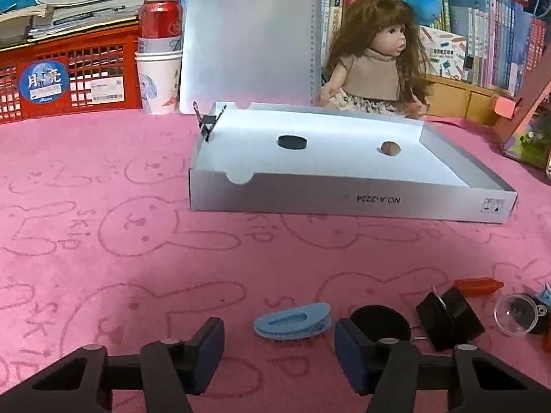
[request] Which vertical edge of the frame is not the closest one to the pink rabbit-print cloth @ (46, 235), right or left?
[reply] right
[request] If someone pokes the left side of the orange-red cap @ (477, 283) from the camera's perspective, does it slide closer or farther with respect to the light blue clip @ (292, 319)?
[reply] farther
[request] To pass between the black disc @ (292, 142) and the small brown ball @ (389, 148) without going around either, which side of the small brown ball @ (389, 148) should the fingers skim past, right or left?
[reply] left
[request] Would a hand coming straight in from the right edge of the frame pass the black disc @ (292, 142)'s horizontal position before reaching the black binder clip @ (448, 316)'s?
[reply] no
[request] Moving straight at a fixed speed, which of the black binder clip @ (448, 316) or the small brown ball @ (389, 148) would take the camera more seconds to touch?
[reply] the small brown ball
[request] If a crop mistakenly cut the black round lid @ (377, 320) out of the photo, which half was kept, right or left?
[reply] left
